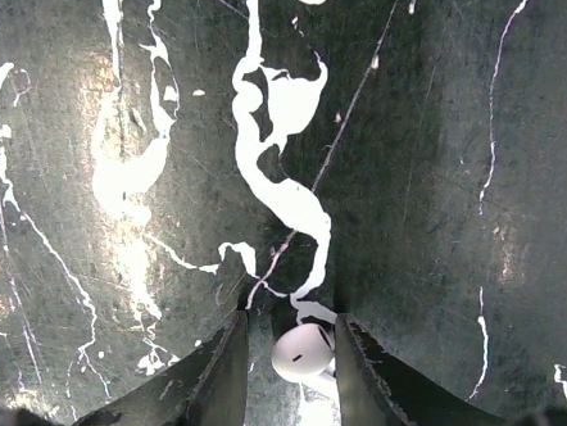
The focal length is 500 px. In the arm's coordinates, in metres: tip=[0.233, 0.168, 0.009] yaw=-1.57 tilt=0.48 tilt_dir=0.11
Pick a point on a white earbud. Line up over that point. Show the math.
White earbud: pixel (304, 349)
Going straight down, the gripper lands at: (288, 319)
Error right in the picture ≈ 0.005 m
Error up in the picture ≈ -0.008 m
Picture right, in the arm's axes = (cos(yaw), sin(yaw)) = (cos(-1.57), sin(-1.57)) = (0.001, -1.000)
Picture up, in the arm's axes = (-sin(yaw), cos(yaw)) = (1.000, 0.001)
Move = error right · picture right + error up · picture up = 0.005 · (0.001, -1.000) + (-0.008) · (1.000, 0.001) = (-0.008, -0.005) m
Goal = tip + move = (0.233, 0.168) + (-0.008, -0.005) = (0.225, 0.163) m
Distance to move = √((-0.008)² + (-0.005)²) = 0.009 m
Lined up before moving (within 0.02 m)? 0.009 < 0.02, so yes
